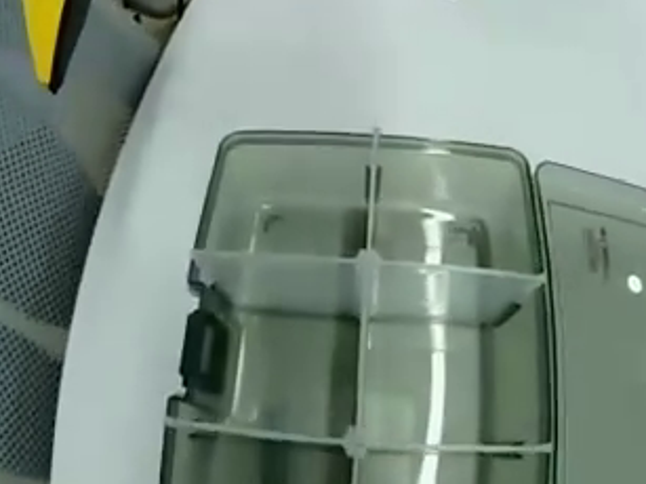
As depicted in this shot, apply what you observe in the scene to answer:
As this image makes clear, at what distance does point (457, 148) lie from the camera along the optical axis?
15.7 centimetres

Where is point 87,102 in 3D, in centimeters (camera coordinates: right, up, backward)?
(-14.0, 9.0, -23.3)

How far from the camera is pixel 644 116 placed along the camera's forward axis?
22.5cm

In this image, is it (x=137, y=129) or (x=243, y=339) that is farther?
(x=137, y=129)

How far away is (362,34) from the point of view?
25.8cm

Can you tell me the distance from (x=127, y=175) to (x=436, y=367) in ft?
0.59

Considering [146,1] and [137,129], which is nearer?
[137,129]

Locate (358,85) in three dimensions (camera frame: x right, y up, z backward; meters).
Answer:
(0.018, 0.088, -0.236)

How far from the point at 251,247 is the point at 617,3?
37.5 cm

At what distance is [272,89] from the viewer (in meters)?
0.24

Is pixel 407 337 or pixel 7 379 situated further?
pixel 7 379

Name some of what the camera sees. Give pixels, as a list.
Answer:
- lengthwise divider [360,339]

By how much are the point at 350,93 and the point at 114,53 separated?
0.15 m

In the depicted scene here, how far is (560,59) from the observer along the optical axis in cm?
24.7

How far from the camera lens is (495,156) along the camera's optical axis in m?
0.15

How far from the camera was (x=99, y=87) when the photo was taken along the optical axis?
238 millimetres

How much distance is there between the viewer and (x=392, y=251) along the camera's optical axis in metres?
0.19

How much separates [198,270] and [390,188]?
0.287 feet
